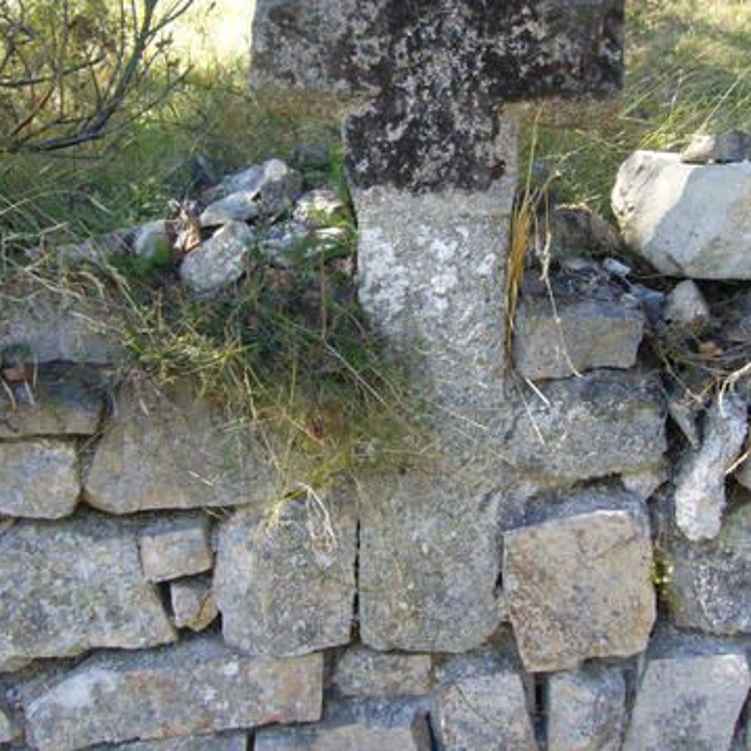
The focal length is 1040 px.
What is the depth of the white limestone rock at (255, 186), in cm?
269.5
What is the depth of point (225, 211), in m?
2.537
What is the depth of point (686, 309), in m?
2.365
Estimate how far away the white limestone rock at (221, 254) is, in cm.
230.9
